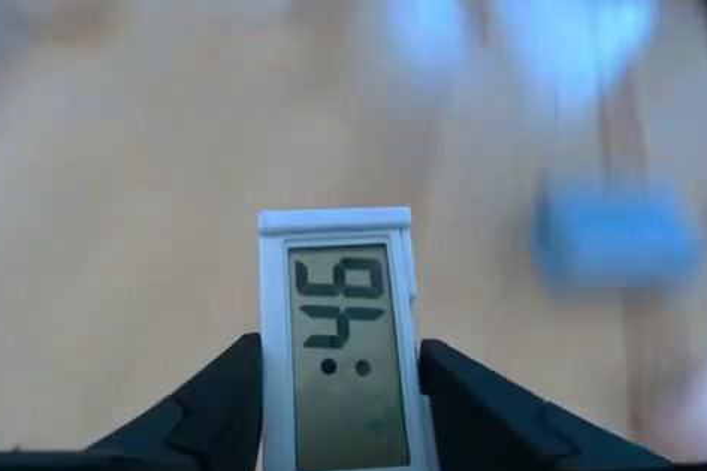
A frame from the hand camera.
### how big is the small display @ (349, 410) lengthwise
45 mm

### Measured side to side, is the small display @ (349, 410) larger than 50 mm? Yes or no?
no

### What depth would a depth sensor at the camera report for the small display @ (349, 410)?
95 mm

